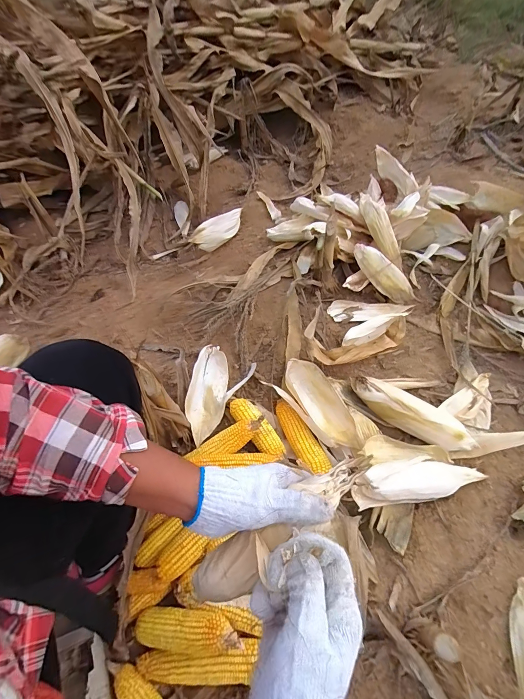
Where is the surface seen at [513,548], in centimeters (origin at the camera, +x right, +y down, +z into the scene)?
(43.0, 34.0, 55.7)

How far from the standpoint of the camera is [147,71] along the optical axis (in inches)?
43.19

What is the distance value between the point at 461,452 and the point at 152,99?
1.287 metres

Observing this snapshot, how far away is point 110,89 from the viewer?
1085mm

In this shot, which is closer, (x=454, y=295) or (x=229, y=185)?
(x=454, y=295)

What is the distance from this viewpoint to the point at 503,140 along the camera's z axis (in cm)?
138.2

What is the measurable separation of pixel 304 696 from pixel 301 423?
19.21 inches

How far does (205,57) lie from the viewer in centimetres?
110.4

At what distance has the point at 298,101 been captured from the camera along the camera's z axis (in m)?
1.146

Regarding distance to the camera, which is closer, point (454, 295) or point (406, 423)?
point (406, 423)

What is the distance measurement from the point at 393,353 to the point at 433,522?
15.29 inches

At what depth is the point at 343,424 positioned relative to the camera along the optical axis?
0.687 metres

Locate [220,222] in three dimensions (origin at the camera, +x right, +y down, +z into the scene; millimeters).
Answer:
(-128, -392, 1006)

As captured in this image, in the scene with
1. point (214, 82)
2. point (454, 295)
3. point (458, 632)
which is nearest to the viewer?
point (458, 632)

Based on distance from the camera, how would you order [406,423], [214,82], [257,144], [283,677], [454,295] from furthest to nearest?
[257,144] > [214,82] > [454,295] > [406,423] > [283,677]

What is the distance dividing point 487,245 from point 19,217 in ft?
4.886

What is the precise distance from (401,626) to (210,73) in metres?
1.602

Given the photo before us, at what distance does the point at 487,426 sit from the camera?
710mm

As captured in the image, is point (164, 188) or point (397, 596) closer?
point (397, 596)

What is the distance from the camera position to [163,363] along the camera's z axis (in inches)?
29.98

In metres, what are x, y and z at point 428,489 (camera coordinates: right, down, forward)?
(0.291, 0.244, 0.570)

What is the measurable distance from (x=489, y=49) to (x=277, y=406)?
2339 millimetres

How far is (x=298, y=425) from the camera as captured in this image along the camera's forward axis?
691 mm
